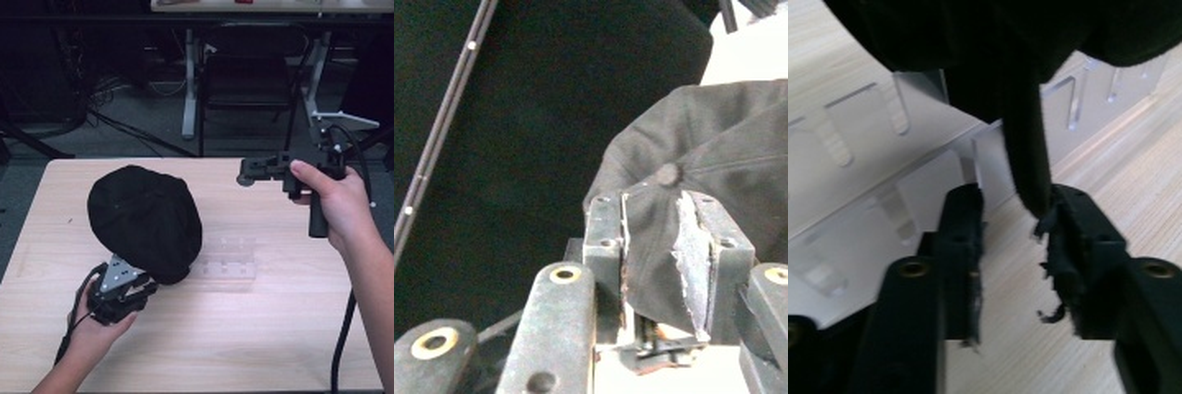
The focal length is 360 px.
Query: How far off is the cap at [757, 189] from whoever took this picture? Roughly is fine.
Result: 9 inches.
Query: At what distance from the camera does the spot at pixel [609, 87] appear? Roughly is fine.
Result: 49 inches.
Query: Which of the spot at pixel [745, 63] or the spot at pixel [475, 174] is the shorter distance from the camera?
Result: The spot at pixel [745, 63].
